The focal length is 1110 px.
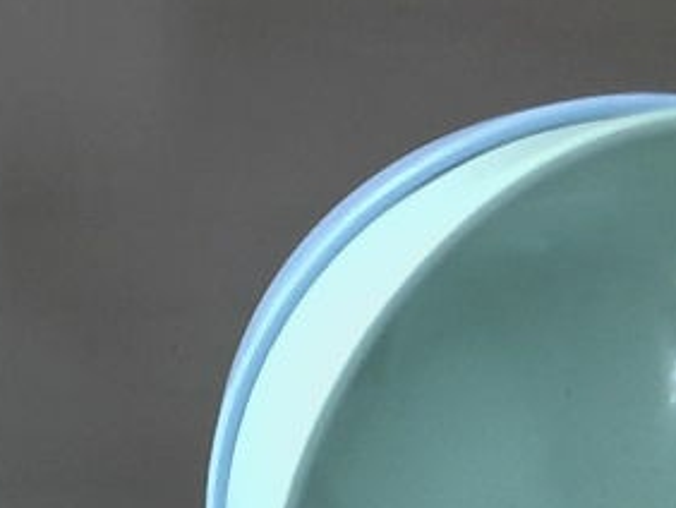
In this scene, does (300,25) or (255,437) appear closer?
(255,437)

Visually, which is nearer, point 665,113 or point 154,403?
point 665,113

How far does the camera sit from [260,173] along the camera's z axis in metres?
0.223

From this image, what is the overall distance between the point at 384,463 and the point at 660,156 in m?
0.079

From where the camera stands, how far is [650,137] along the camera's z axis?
0.646 ft

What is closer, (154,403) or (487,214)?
(487,214)

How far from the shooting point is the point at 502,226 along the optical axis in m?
0.215

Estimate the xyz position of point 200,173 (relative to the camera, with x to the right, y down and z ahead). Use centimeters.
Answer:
(-2.7, -1.6, 22.0)

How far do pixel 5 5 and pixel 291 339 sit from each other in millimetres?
83

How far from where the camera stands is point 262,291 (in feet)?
0.752

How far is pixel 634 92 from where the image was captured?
0.780ft

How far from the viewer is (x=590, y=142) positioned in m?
0.196

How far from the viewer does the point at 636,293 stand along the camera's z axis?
0.749ft

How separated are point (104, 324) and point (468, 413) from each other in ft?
0.251

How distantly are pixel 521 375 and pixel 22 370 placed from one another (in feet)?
0.334

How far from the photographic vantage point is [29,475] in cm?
22.8

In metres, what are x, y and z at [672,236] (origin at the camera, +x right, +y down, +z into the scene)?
(0.062, -0.003, 0.219)

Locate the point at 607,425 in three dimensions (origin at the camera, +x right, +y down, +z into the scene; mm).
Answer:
(55, 35, 237)

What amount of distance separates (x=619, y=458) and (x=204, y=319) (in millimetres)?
90

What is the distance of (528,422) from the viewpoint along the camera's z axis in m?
0.236
